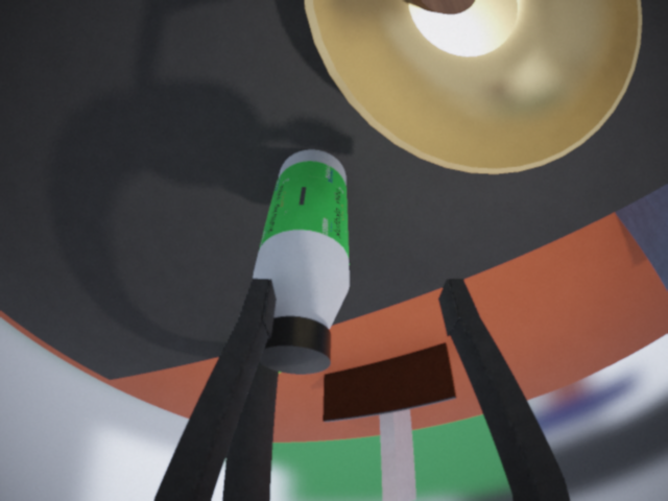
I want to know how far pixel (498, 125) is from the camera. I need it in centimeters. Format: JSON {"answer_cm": 14.2}
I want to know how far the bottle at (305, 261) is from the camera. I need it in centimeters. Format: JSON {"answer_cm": 12.6}
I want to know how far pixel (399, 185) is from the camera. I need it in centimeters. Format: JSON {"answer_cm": 21.0}
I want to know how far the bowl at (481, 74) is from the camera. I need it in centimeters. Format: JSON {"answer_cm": 14.2}
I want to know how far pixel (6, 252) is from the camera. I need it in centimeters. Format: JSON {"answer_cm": 26.9}
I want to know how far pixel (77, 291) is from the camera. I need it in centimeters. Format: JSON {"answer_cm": 32.6}
